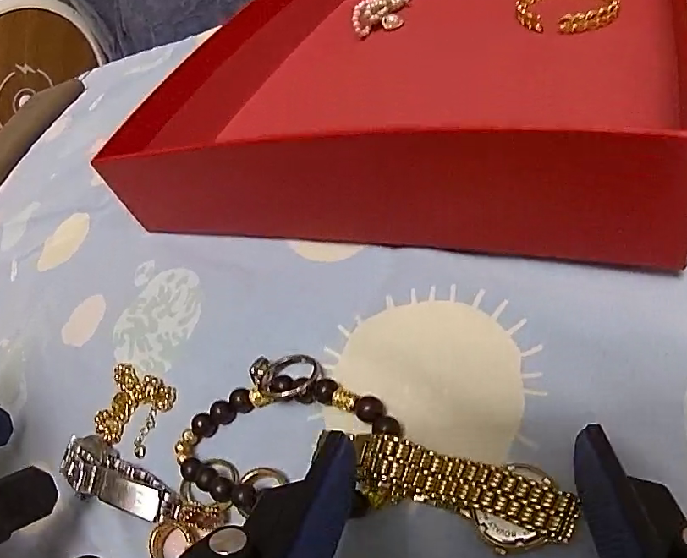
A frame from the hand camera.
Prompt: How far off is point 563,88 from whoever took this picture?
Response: 0.198 m.

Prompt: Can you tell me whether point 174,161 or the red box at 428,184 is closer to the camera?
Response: The red box at 428,184.

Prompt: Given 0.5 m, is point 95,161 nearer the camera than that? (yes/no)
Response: Yes.

